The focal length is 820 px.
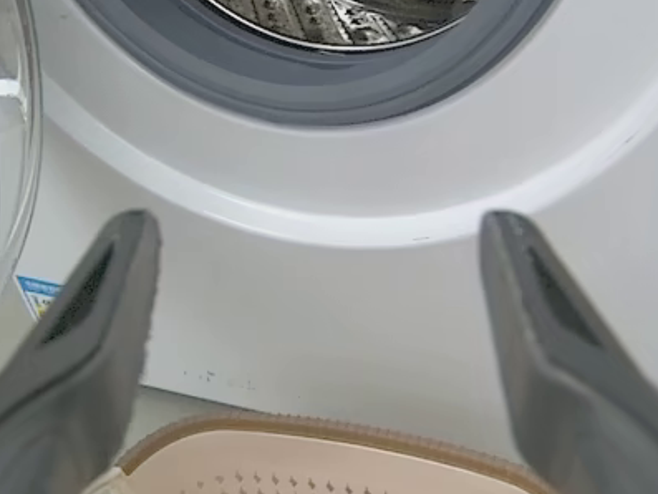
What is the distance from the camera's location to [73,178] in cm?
58.9

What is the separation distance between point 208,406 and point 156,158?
0.269m

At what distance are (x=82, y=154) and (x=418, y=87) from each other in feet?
0.836

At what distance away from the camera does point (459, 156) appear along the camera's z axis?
477 mm

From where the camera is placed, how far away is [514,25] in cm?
41.3

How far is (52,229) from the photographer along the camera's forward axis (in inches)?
24.57

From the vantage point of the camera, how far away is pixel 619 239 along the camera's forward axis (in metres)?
0.455

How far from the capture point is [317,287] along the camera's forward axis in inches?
22.41

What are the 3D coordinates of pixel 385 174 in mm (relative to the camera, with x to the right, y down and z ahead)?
(34, -45, 504)

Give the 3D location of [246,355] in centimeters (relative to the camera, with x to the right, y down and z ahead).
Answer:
(-6.7, 8.5, 65.1)

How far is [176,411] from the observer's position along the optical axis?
0.743 m

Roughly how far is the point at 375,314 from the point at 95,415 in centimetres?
48.4

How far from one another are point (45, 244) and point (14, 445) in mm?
585

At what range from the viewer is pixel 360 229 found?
1.738 feet

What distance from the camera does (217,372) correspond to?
68.2cm

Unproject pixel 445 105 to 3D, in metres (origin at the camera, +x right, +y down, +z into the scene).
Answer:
(0.065, -0.080, 0.461)
